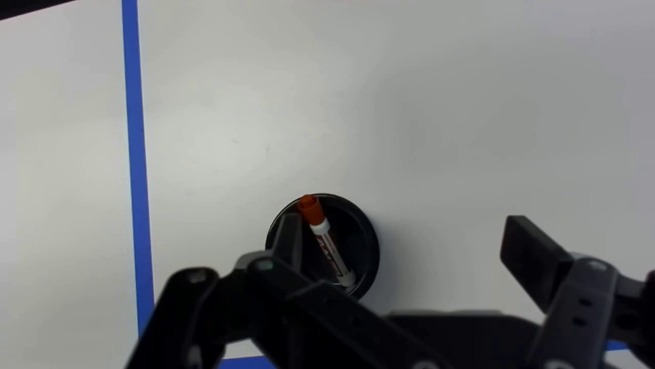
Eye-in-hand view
Q1. Where along the depth axis is the marker located at (326, 240), counting from the camera?
(a) 34.2 cm (b) 57.1 cm (c) 95.4 cm
A1. a

Q2. Where along the depth axis is the point at (401, 342), counting from the camera?
(a) 20.9 cm (b) 10.6 cm (c) 14.9 cm (d) 7.5 cm
A2. d

Q3. Where along the depth axis is the point at (216, 160), counting from the camera?
(a) 10.7 cm (b) 45.9 cm (c) 5.1 cm (d) 22.1 cm
A3. b

Q4. Where along the depth axis is the point at (462, 255), counting from the camera?
(a) 66.6 cm (b) 112.8 cm (c) 39.3 cm
A4. c

